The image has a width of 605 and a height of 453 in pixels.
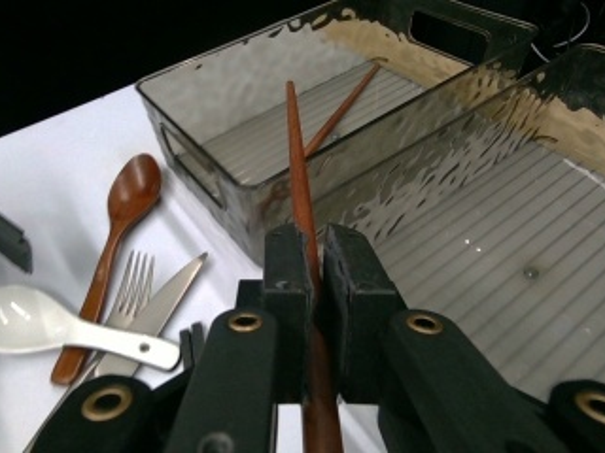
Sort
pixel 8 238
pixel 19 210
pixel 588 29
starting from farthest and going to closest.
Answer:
pixel 588 29 → pixel 19 210 → pixel 8 238

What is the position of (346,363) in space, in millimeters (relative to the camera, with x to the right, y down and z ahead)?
(8, 25, 75)

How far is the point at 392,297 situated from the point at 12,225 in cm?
23.0

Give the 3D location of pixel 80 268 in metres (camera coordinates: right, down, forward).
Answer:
(-0.158, 0.030, 0.279)

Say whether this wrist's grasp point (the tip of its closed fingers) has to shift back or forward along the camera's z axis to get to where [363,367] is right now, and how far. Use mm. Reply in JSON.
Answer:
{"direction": "back", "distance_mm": 38}

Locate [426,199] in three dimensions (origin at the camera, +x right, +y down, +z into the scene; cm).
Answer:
(8.3, -1.9, 28.6)

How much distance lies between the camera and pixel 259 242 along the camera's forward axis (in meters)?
0.252

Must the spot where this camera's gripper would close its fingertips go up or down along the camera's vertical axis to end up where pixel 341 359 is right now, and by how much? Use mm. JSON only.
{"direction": "down", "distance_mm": 18}

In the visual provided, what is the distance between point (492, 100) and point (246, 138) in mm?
194

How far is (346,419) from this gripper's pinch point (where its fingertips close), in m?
0.135

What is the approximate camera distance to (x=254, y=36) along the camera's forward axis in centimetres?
33.5

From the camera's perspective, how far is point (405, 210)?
0.276 metres

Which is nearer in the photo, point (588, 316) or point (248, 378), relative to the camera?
point (248, 378)

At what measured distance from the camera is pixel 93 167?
0.349 m

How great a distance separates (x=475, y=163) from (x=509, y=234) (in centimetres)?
5.6

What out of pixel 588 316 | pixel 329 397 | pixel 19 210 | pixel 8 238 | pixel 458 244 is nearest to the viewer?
pixel 329 397

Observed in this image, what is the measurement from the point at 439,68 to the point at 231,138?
0.202 m

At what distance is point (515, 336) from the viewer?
0.770 ft

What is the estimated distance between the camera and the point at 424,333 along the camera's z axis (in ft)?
0.221

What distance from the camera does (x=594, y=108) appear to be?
12.13 inches

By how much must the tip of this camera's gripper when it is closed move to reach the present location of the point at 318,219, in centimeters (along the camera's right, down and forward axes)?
(0.8, -1.0, 10.5)

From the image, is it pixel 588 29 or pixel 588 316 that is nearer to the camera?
pixel 588 316

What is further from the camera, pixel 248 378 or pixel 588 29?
pixel 588 29

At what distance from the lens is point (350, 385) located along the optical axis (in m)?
0.076

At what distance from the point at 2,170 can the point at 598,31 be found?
1680 millimetres

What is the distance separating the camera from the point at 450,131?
249 mm

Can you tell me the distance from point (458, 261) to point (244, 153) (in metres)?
0.188
